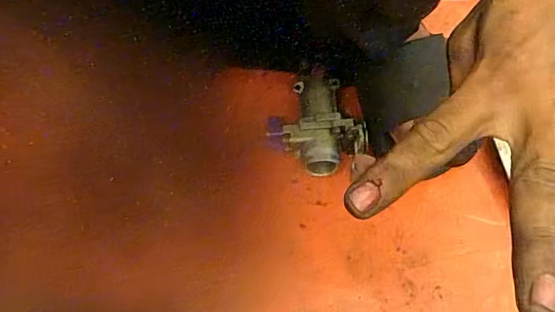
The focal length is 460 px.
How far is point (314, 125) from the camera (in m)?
0.486
